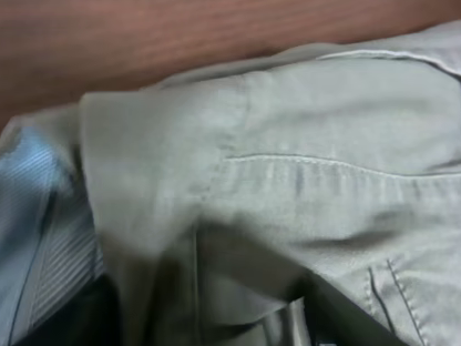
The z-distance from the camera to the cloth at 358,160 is 16.0 cm.
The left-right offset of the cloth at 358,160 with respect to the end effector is 6.6 cm to the right.
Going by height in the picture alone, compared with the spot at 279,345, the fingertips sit higher.
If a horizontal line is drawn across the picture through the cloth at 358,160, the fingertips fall below it.
